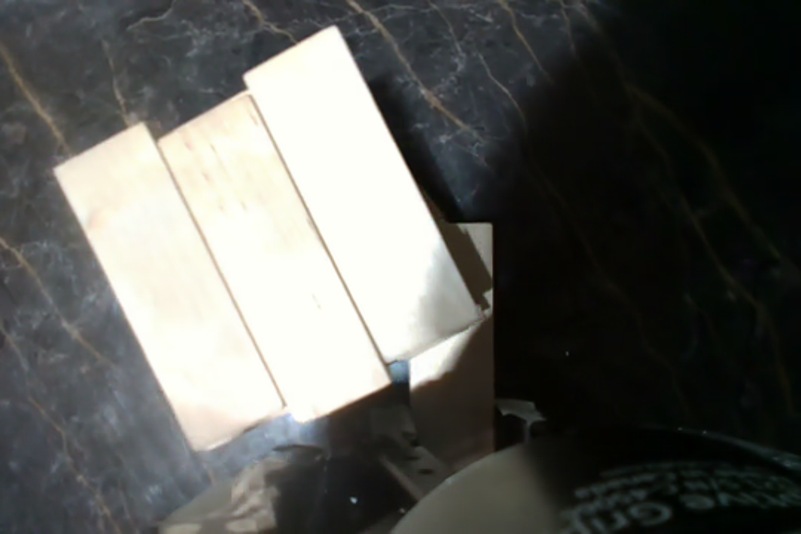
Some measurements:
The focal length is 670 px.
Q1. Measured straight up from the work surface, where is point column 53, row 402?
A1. ~0.0 inches.

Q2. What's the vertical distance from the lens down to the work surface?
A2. ~8.9 inches.

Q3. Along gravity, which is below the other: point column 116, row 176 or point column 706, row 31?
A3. Point column 706, row 31.

